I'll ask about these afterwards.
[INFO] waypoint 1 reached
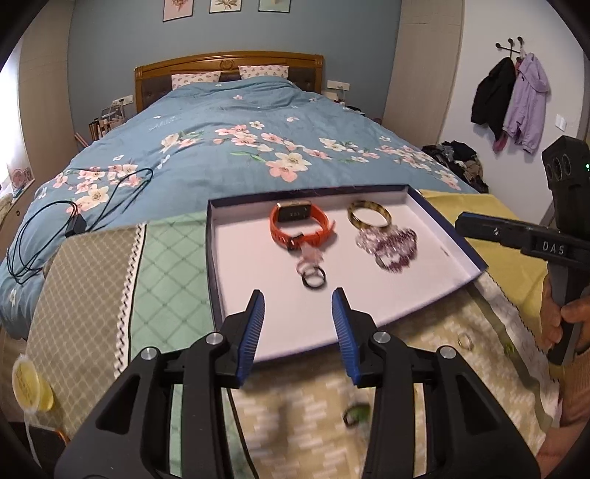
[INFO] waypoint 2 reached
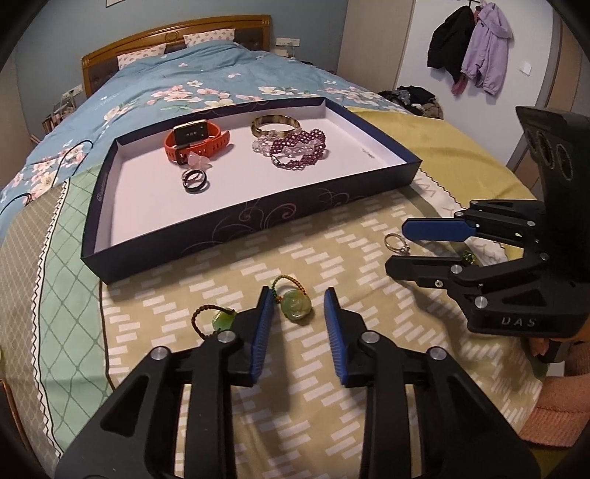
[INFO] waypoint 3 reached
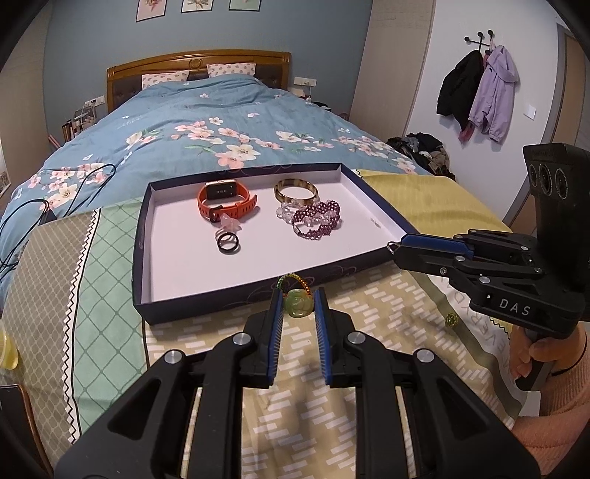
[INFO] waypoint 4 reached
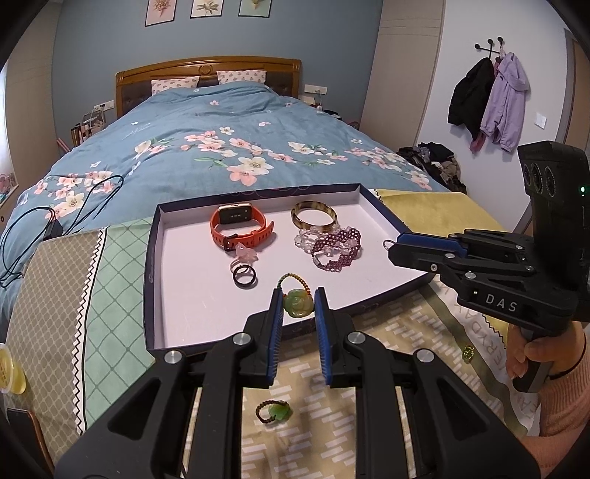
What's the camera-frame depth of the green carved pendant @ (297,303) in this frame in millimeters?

119 millimetres

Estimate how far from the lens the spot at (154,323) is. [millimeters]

148 millimetres

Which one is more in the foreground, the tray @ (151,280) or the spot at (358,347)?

the spot at (358,347)

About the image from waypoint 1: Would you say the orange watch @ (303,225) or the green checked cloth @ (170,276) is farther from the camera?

the orange watch

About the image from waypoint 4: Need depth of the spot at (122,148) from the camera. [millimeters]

657 millimetres

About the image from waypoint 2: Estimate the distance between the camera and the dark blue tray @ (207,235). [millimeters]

135 millimetres

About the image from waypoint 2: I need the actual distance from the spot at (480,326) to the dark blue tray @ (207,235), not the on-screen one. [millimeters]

162 millimetres

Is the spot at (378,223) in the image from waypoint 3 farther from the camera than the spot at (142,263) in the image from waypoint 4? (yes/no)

yes

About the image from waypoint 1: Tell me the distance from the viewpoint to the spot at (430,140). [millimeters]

1723 millimetres

